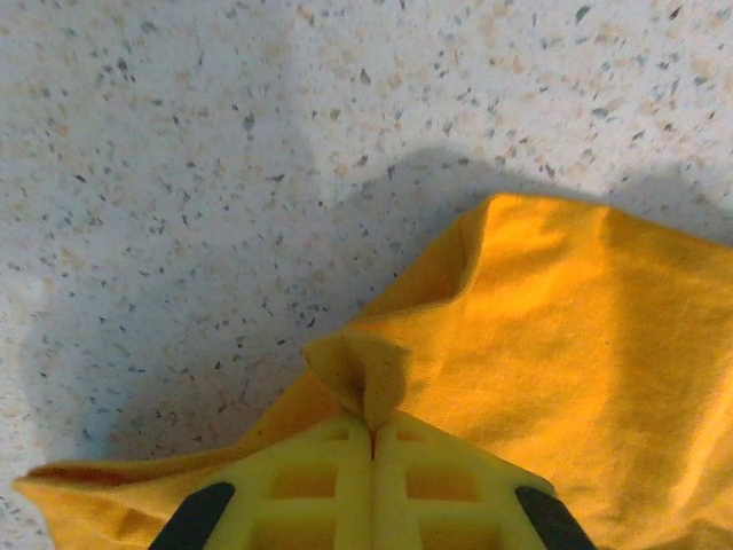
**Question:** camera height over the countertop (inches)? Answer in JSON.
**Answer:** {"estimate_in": 5.0}

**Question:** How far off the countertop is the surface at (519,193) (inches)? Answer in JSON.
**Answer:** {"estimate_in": 0.0}

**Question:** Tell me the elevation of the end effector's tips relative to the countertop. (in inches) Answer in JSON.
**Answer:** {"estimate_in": 1.6}

